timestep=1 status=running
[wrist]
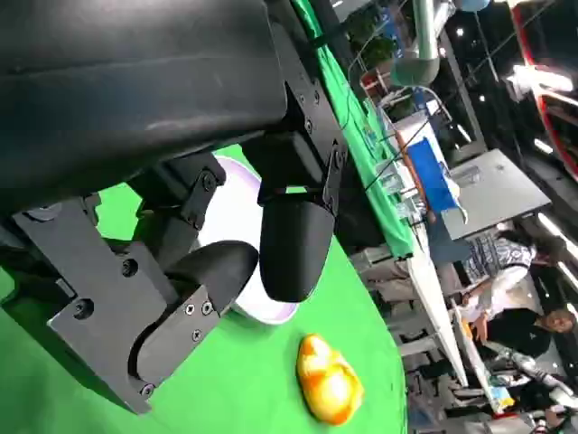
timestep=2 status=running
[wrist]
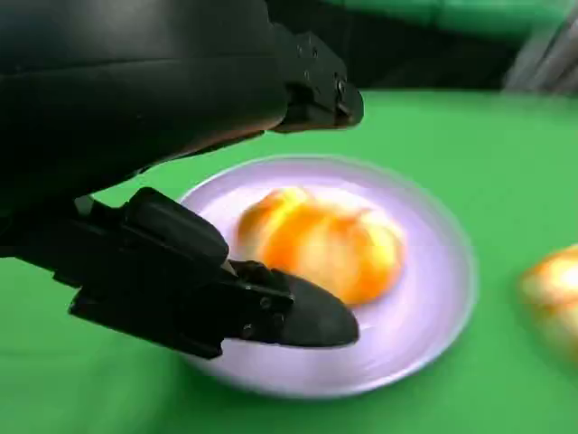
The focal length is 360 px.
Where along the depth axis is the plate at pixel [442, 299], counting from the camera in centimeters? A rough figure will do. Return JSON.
{"answer_cm": 22}
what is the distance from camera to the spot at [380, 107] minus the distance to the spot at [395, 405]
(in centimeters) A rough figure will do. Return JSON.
{"answer_cm": 30}
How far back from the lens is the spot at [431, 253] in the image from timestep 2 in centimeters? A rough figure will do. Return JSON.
{"answer_cm": 25}
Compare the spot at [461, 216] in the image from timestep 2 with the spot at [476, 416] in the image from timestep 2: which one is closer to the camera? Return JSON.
{"answer": "spot at [476, 416] in the image from timestep 2"}
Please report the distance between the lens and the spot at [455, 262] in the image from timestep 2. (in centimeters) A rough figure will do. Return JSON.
{"answer_cm": 24}
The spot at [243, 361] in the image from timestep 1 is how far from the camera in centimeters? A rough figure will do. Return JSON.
{"answer_cm": 33}
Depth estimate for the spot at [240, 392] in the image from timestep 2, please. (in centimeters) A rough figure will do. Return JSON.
{"answer_cm": 18}
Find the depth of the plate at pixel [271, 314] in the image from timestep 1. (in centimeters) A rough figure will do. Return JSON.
{"answer_cm": 39}
